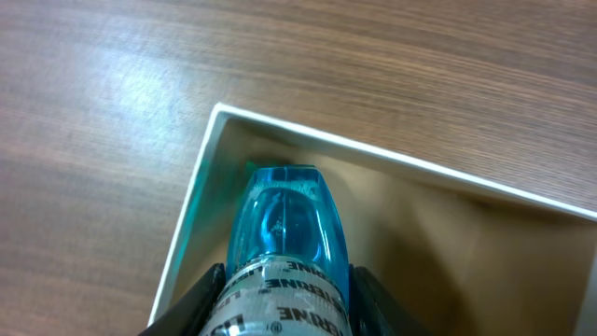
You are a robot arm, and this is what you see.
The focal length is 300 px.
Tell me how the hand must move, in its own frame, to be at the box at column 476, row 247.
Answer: 13.6 cm right, then 7.8 cm down, then 11.0 cm forward
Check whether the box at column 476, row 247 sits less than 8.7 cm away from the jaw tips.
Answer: Nope
